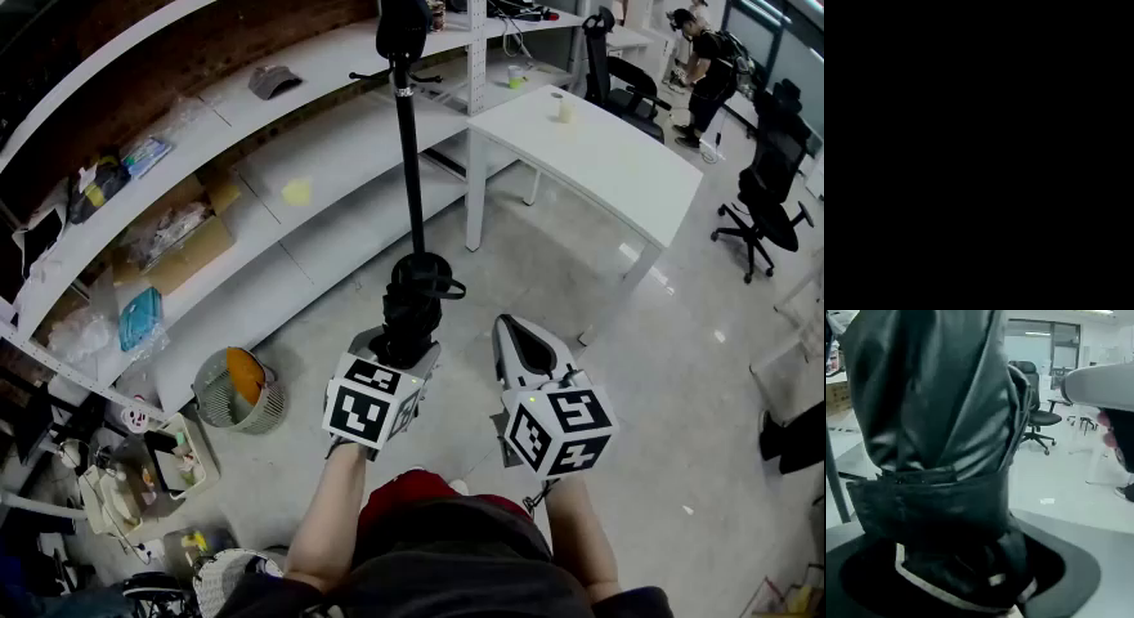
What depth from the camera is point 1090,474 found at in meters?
2.01

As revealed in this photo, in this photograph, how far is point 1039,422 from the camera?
2245 millimetres

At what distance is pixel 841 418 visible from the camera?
4.685 feet

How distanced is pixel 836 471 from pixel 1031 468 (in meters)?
1.86

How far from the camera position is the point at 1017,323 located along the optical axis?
3.89 metres

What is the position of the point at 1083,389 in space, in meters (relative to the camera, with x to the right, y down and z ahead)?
(0.074, -0.049, 0.119)

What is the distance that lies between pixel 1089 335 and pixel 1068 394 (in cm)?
599.7

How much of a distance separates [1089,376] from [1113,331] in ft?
21.06

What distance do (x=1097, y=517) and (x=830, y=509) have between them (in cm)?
198.8

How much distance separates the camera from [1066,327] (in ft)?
13.00

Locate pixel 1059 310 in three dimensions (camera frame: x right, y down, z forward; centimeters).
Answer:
(224.9, -378.4, 376.2)

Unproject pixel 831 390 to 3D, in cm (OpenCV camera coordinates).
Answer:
(-142.5, -65.6, 137.5)

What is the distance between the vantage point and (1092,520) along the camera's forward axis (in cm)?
146.9

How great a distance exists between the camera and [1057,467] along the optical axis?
7.162ft

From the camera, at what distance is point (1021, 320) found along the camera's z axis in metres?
3.86

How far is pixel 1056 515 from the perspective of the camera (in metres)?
1.53
